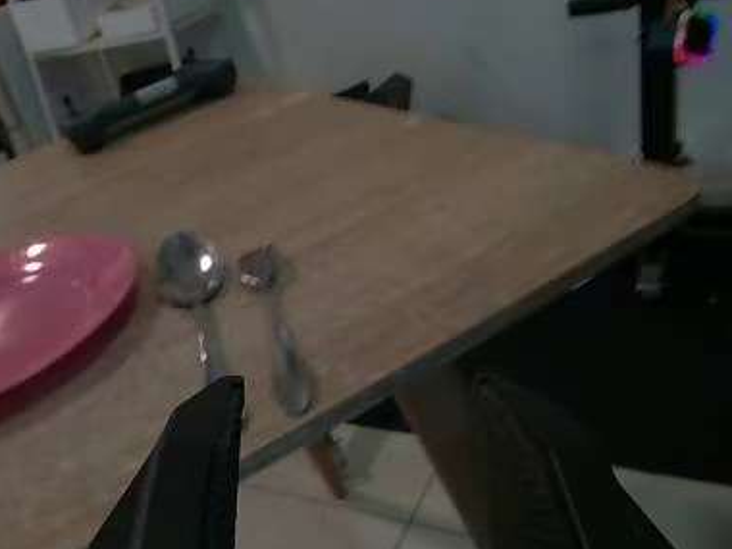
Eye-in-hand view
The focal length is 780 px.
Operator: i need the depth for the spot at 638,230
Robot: Measured from the camera, the spot at 638,230 is 0.385 metres away.
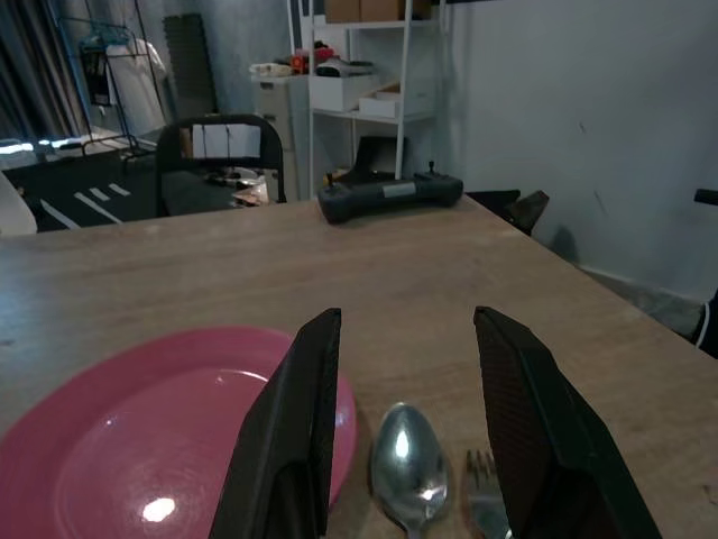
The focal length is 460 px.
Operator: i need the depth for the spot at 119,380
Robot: Measured from the camera, the spot at 119,380 is 0.322 metres away.
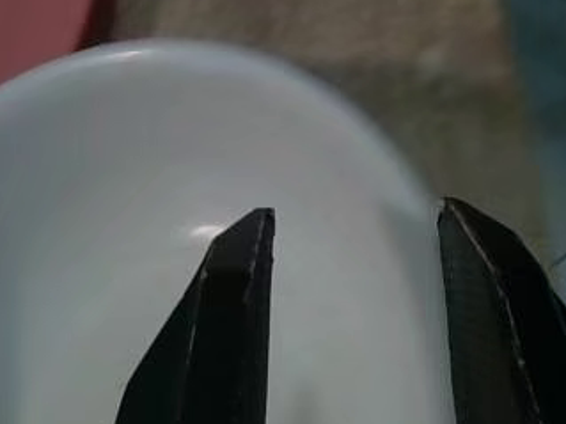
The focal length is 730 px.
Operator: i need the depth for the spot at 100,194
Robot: Measured from the camera, the spot at 100,194 is 0.185 metres away.
